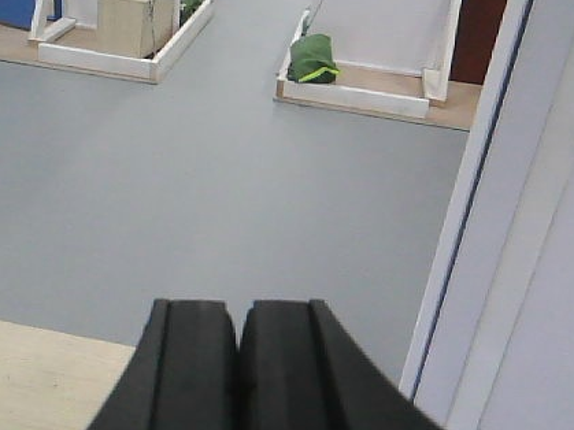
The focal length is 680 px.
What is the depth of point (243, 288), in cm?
169.8
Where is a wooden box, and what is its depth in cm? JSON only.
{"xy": [125, 19], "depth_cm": 280.9}
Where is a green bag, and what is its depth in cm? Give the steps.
Location: (311, 66)
Edge pixels: (291, 58), (332, 58)
Apparent span = 332 - 291 = 41 px
Actual span: about 16.8 cm
Distance = focal length * actual span / apparent span = 680 * 16.8 / 41 = 278.6 cm
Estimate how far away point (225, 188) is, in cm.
212.0
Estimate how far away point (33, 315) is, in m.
1.55
